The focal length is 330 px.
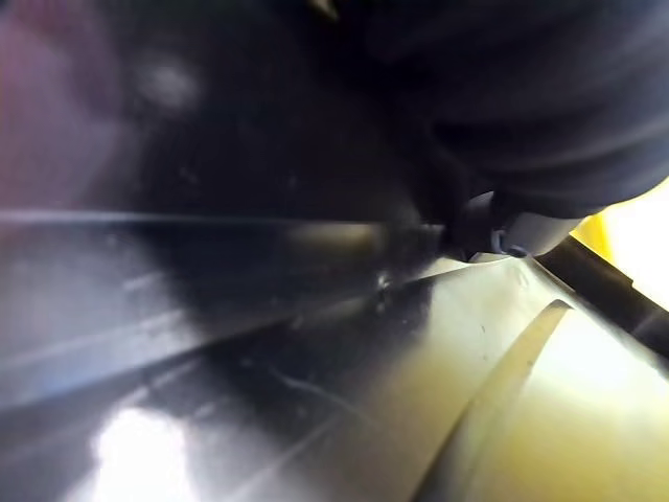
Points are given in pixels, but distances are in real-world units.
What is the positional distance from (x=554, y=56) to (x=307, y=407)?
9.9 centimetres

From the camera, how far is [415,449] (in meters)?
0.097

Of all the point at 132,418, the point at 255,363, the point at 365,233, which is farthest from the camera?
the point at 365,233

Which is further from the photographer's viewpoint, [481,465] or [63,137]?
[481,465]

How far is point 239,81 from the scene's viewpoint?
0.087 metres

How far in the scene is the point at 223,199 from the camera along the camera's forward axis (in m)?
0.087

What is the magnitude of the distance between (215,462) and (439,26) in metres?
0.108

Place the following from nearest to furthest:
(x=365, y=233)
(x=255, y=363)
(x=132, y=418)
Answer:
1. (x=132, y=418)
2. (x=255, y=363)
3. (x=365, y=233)

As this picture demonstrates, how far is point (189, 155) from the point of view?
0.080m

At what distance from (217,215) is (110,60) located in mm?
38

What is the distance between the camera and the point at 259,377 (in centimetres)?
8.3

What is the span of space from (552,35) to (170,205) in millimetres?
90

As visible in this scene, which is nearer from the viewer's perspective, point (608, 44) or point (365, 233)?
point (608, 44)

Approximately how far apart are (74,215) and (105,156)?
0.045 ft

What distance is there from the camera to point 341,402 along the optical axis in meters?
0.094

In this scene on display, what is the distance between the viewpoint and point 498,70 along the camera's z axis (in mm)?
78

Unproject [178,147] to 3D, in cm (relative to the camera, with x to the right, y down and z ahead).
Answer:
(-3.9, -2.9, 7.8)

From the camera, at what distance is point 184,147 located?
79 mm

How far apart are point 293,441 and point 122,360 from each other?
4.1 cm

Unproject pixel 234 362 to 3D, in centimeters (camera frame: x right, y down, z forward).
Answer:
(-2.7, 2.3, 8.1)

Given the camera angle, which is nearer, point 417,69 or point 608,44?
point 608,44

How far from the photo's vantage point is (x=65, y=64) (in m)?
0.062

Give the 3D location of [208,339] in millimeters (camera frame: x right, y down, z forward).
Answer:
(-32, 17, 80)
